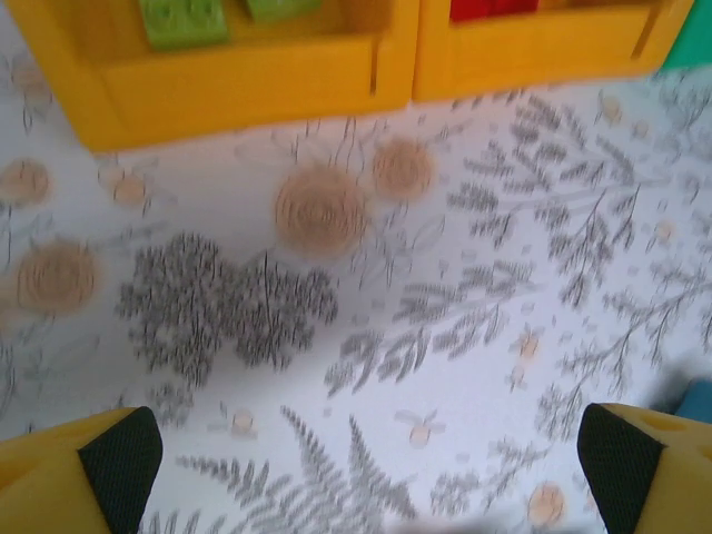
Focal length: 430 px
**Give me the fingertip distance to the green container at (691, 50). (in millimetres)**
216 millimetres

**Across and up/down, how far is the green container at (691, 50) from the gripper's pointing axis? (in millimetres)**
143 millimetres right and 75 millimetres up

